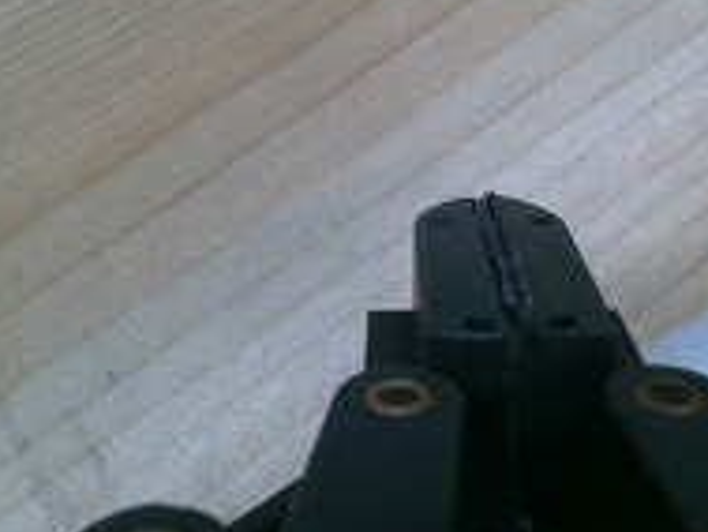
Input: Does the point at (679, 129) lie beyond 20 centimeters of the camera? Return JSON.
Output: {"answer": false}
